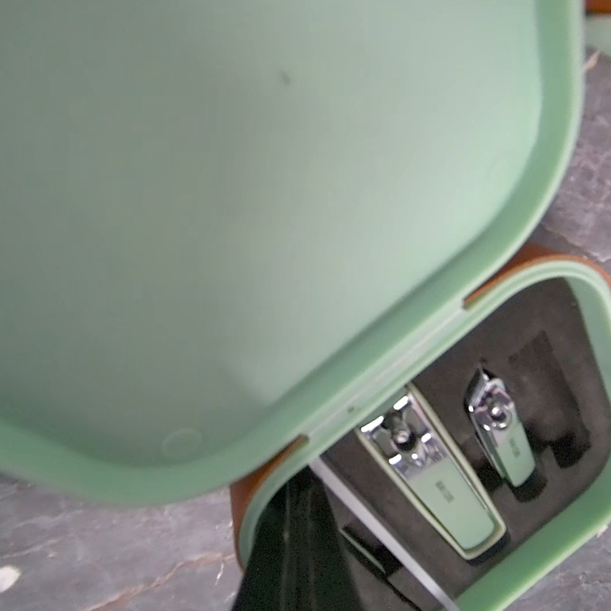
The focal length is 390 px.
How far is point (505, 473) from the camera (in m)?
0.116
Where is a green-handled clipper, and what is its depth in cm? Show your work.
Pixel: (414, 451)
Opposite edges: (408, 498), (461, 456)
Apparent span = √((461 − 408)² + (498 − 456)²) = 68 px
Actual span ≈ 1.8 cm
Depth = focal length × actual span ÷ apparent span = 390 × 1.8 ÷ 68 = 10.3 cm
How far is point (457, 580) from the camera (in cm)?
12.9
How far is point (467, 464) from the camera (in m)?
0.108
